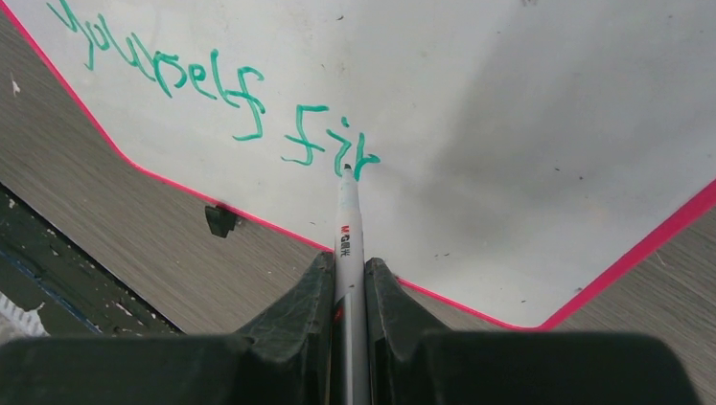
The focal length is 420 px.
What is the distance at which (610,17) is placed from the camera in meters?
0.106

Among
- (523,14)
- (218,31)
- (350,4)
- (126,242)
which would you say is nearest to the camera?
(523,14)

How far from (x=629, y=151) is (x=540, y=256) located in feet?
0.253

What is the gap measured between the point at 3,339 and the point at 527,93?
58.8cm

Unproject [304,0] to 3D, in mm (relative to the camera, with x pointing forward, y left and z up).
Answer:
(142, 18, 68)

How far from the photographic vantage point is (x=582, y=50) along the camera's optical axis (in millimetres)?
115

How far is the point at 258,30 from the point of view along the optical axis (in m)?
0.162

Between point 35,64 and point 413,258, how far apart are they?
40.3 cm

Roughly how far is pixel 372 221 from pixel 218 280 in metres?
0.195

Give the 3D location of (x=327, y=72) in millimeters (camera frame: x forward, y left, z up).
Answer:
(163, 12, 51)

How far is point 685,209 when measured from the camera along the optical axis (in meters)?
0.139

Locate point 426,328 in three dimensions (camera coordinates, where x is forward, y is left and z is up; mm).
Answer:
(81, -13, -25)

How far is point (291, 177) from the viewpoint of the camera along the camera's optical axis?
24.2cm

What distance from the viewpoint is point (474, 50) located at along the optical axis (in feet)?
0.423

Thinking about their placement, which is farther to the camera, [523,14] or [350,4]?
[350,4]

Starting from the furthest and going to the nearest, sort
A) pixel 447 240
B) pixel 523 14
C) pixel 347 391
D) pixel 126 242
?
pixel 126 242 → pixel 447 240 → pixel 523 14 → pixel 347 391

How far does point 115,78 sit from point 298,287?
0.668 feet

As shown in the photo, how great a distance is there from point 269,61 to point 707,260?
0.296 metres

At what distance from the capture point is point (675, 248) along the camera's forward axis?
26.9cm

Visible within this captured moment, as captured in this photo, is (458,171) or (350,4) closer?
(350,4)

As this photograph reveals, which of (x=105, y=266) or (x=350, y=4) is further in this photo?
(x=105, y=266)

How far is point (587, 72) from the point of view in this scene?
119mm

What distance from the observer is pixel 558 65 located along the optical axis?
12.1 cm
